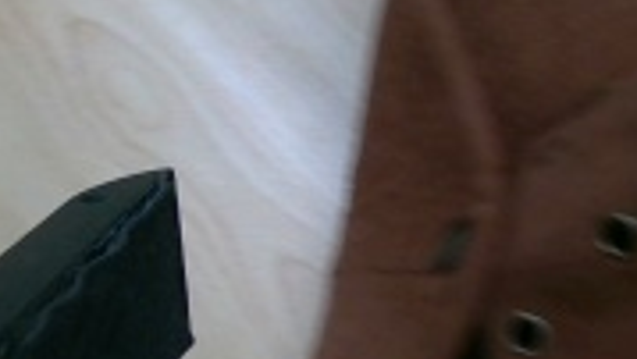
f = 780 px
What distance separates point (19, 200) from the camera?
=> 23.5 cm
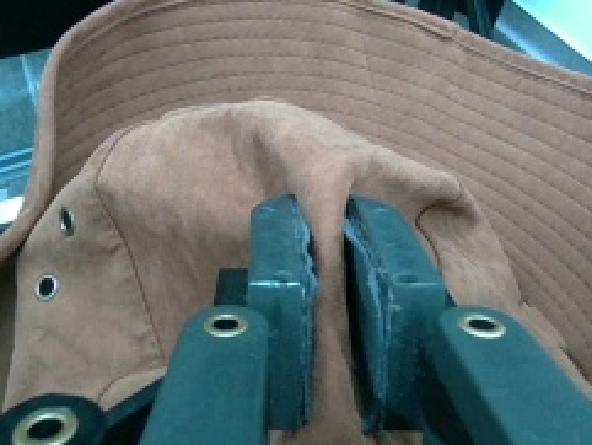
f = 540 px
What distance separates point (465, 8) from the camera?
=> 140.8 cm
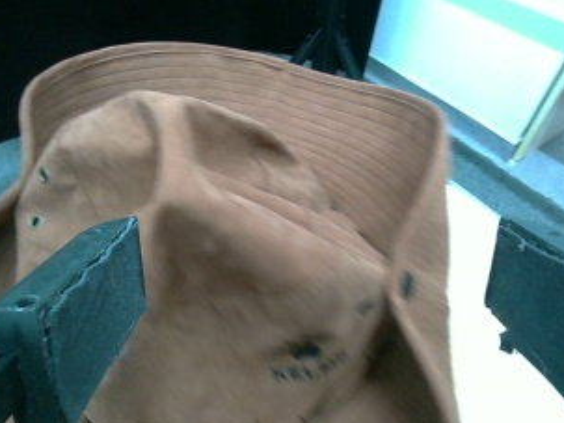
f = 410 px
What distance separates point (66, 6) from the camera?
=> 106.4 cm
